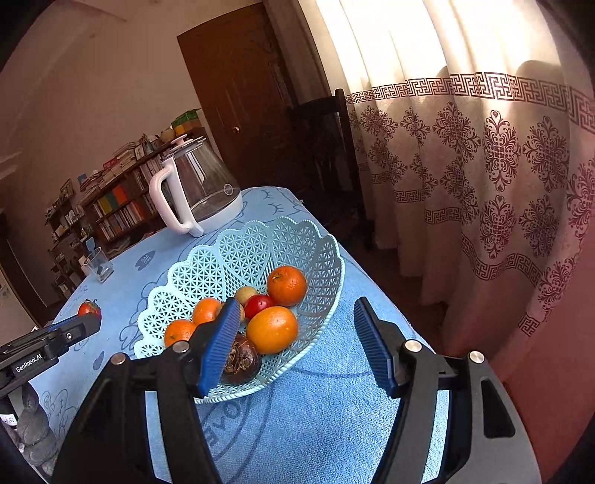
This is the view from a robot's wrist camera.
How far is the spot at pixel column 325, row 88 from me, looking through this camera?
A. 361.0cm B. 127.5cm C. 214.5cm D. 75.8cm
B
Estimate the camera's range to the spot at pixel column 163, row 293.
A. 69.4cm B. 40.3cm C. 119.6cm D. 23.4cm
D
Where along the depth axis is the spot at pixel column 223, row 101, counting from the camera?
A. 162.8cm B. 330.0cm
A
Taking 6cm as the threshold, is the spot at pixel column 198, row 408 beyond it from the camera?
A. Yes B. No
A
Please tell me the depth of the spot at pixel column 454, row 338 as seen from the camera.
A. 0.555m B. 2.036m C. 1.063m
A
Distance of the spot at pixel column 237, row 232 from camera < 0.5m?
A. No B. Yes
B
